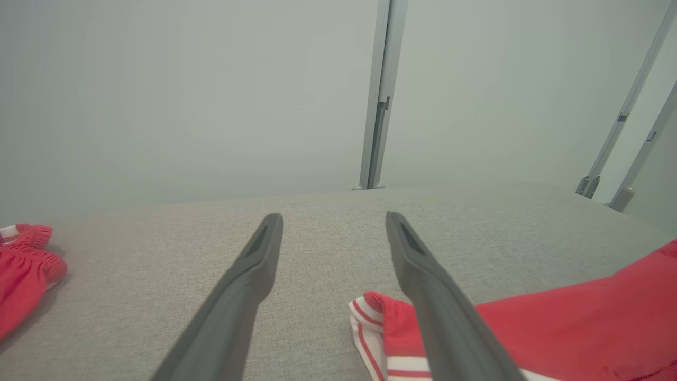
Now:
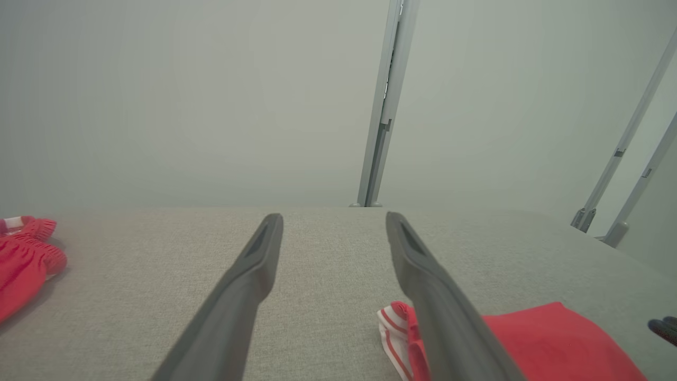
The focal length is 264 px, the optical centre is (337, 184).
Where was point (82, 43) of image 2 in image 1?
[61, 38]
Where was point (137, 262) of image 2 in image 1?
[140, 262]
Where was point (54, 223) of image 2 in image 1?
[50, 229]
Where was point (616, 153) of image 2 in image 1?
[620, 118]
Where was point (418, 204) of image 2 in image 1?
[421, 183]
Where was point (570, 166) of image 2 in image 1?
[574, 134]
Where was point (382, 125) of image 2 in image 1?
[380, 103]
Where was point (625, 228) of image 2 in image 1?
[630, 194]
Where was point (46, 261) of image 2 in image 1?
[45, 269]
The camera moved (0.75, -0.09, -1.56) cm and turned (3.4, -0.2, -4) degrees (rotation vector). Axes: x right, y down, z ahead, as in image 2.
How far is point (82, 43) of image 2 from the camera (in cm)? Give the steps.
Match in image 1: (61, 38)
Lens distortion: too large to triangulate
Depth ≈ 51.2 cm
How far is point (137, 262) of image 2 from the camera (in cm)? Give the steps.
Match in image 1: (140, 262)
Lens distortion: small
Corrected for the turn = (140, 262) rotated by (-3.4, 0.2, 4) degrees = (132, 265)
Shift in x = 132 − 137 = -5 px, too small to triangulate
Depth ≈ 29.8 cm
